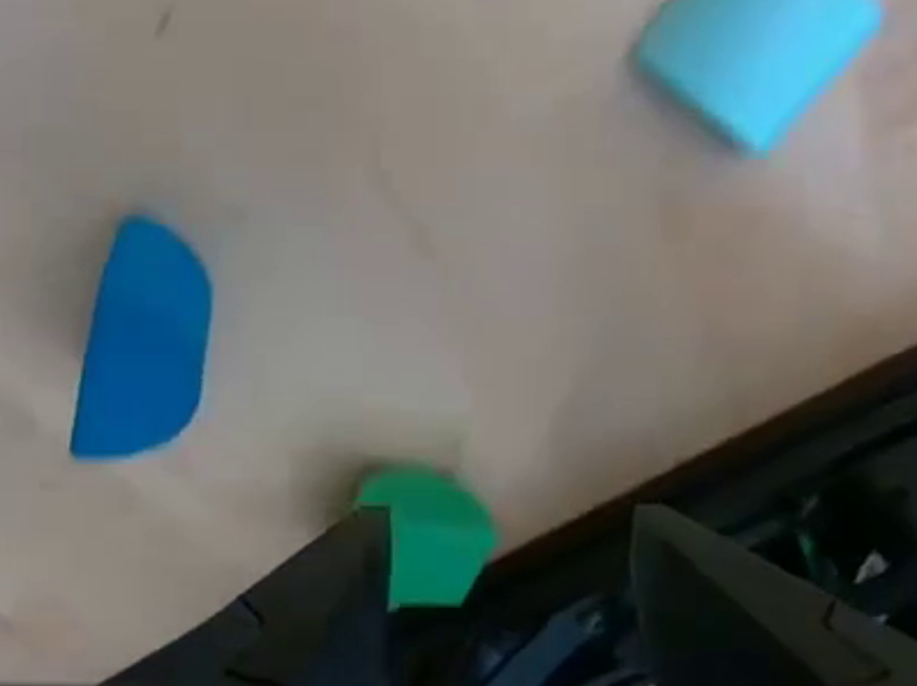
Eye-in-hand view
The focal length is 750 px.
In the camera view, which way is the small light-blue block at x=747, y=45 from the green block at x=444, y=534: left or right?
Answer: right
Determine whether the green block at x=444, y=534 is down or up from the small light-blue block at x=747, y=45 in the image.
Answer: down
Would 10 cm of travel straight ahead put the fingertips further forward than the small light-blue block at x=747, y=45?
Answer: yes
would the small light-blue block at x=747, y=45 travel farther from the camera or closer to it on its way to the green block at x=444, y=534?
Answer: farther
